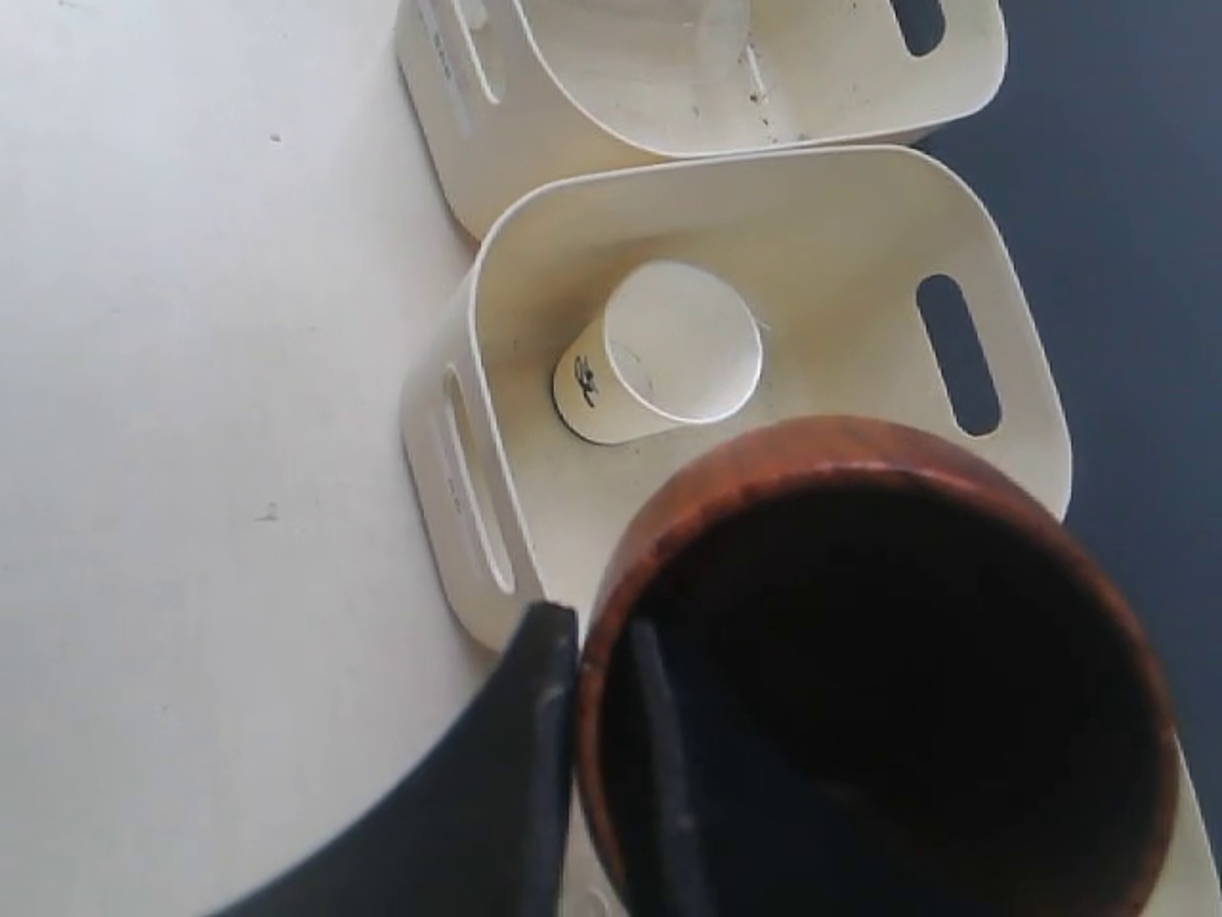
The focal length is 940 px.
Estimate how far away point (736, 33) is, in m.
0.537
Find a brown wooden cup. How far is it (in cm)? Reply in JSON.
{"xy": [823, 459], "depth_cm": 10.5}
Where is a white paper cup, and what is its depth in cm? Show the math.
Location: (657, 356)
Endpoints: (602, 443), (728, 285)
Span in pixels = √((728 - 602)² + (443 - 285)²) = 202 px
Real span ≈ 9.3 cm
Distance from the camera = focal length × real span / span in pixels = 940 × 9.3 / 202 = 43.3 cm
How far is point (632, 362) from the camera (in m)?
0.470
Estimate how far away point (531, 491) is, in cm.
43.2
